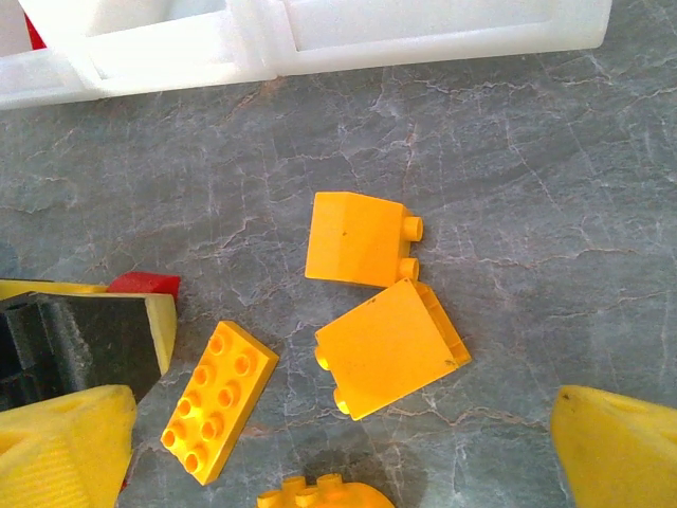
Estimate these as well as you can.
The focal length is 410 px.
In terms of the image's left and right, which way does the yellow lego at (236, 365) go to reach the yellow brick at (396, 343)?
right
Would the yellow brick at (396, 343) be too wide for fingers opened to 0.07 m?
no
